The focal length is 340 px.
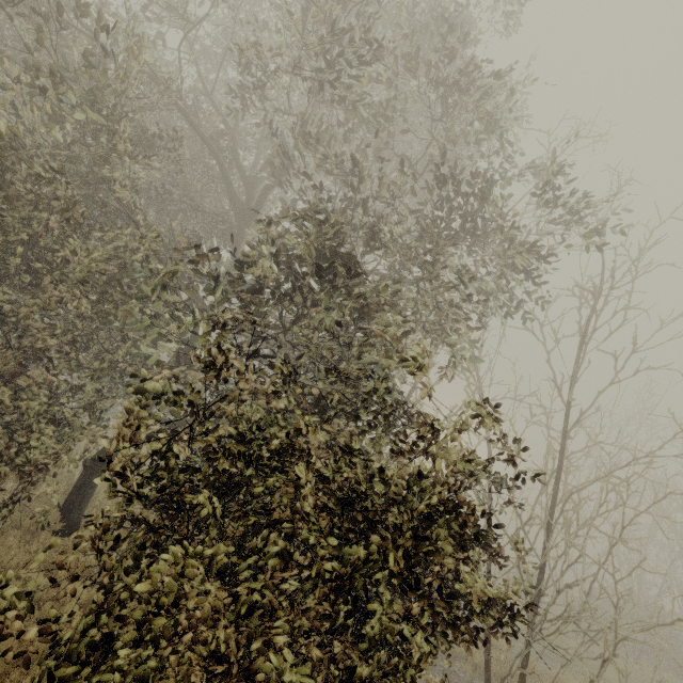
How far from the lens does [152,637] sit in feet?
7.40

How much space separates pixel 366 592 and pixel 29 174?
20.3 ft

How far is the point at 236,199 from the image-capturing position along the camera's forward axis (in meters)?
9.23

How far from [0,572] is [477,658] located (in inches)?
449

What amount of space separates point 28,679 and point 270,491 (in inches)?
154

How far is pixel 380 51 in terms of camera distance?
702 cm

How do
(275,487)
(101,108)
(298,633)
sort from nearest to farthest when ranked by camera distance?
(298,633), (275,487), (101,108)

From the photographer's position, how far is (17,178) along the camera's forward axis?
4789 millimetres

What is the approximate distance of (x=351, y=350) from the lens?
4367 mm

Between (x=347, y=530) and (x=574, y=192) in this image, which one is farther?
(x=574, y=192)

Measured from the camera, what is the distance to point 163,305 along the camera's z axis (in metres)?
6.58

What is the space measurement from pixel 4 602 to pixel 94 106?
23.7 feet

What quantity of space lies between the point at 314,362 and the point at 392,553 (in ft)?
9.76

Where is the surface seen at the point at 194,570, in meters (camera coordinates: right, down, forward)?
(-0.80, 1.25, 1.87)

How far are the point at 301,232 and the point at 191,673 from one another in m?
4.52

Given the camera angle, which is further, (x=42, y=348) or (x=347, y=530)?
(x=42, y=348)

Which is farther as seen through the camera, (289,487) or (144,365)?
(144,365)

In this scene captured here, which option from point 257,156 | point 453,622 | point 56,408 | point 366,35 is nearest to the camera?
point 453,622

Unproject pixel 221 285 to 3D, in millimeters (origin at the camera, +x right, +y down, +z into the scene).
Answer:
(-1373, -641, 3906)

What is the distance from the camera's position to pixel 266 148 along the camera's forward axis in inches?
484

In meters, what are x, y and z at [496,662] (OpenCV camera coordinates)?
(4.66, 9.63, 10.26)

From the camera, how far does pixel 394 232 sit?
580 cm

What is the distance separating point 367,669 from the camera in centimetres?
175
